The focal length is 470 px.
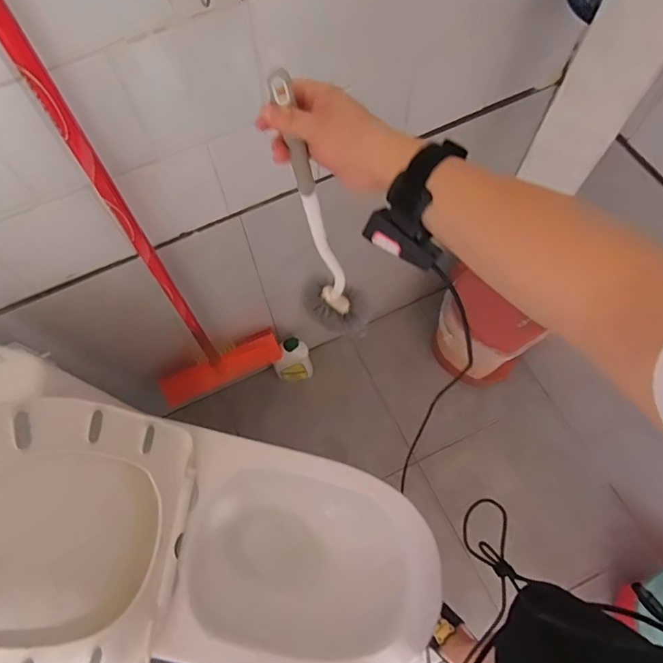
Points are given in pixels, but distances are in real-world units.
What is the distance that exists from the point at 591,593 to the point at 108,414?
1127 mm

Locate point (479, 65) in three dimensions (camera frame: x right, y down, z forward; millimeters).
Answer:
(251, -455, 819)

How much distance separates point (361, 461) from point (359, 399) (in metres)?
0.162

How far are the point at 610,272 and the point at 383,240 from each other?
18.3 centimetres

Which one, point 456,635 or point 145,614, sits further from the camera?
point 456,635

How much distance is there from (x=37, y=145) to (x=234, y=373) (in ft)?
2.285

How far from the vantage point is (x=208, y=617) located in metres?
0.810

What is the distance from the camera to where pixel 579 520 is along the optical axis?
3.864 ft

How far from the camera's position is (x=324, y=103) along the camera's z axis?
1.271 ft

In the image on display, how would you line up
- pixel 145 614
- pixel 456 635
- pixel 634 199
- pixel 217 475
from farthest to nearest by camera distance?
pixel 456 635, pixel 217 475, pixel 634 199, pixel 145 614

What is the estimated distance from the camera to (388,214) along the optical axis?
0.415 m

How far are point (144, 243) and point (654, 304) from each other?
564 mm

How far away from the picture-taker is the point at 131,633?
0.668 m

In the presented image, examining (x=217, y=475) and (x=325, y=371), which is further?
(x=325, y=371)

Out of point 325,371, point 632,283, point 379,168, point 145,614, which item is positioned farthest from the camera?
point 325,371

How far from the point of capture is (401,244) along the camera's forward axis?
1.377ft

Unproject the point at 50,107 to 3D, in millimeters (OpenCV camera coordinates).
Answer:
(-260, -207, 422)

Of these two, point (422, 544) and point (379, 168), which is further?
point (422, 544)

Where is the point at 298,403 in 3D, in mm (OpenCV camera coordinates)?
(-89, 192, 1263)

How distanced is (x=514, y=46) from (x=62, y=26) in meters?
0.669

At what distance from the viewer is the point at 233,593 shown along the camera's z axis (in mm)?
859

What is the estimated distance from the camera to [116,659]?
2.092 feet

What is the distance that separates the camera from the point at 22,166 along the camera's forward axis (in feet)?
1.633
